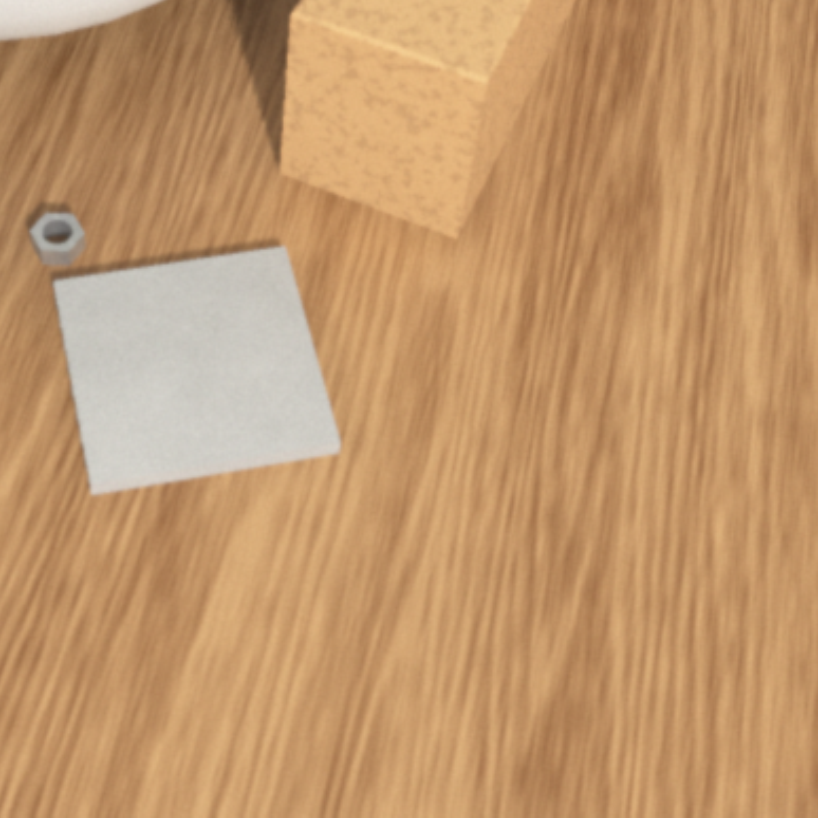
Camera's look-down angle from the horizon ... 57°
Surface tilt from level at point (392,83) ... 90°
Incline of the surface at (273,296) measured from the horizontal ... 0°
